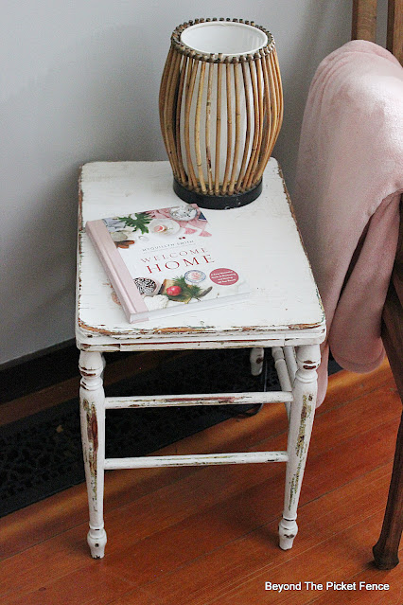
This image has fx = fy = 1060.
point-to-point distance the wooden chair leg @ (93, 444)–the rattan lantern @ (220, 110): 63 centimeters.
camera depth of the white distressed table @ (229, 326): 176 centimeters.
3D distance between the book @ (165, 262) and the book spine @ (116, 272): 9 centimeters.
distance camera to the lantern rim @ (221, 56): 184 centimeters.
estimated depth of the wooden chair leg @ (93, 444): 188 centimeters.
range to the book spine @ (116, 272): 182 centimeters.
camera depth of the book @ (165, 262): 185 centimeters.
